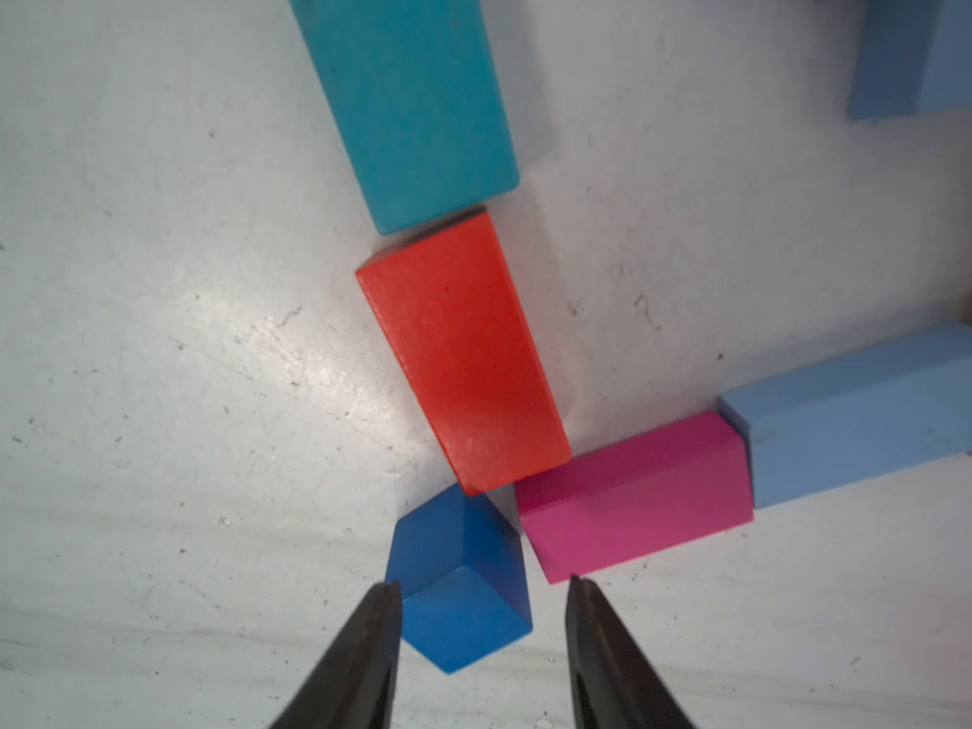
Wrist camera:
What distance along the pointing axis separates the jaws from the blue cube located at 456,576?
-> 5mm
